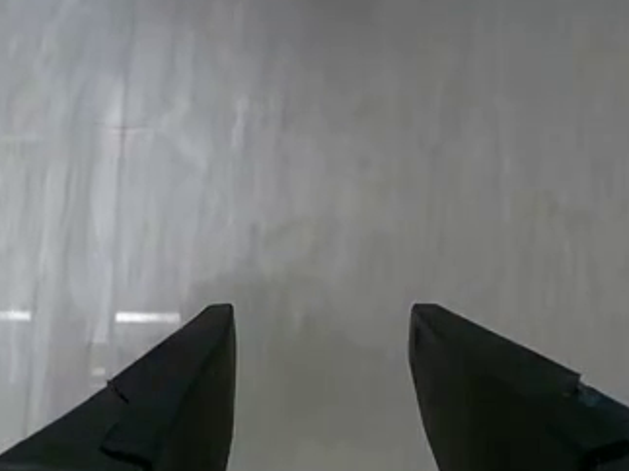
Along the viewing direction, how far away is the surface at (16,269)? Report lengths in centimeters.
17.5 cm.
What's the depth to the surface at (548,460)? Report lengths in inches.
2.6 in.
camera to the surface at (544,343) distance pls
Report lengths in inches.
7.6 in.
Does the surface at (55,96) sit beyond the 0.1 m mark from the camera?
Yes.
